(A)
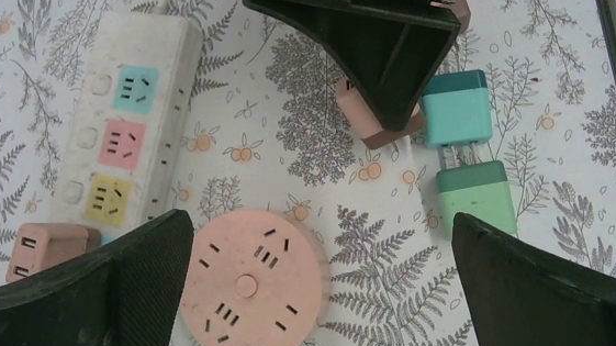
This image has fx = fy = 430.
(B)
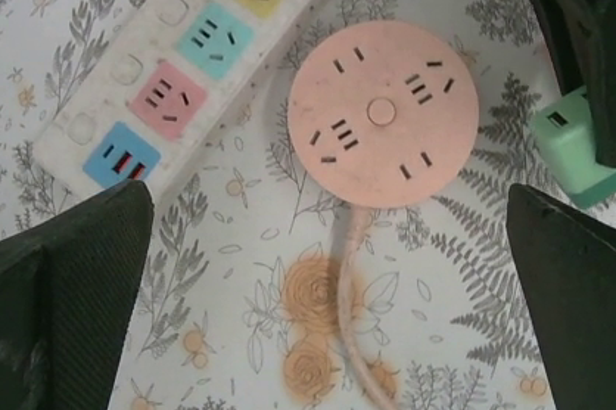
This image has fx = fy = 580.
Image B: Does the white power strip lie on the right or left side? left
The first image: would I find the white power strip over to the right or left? left
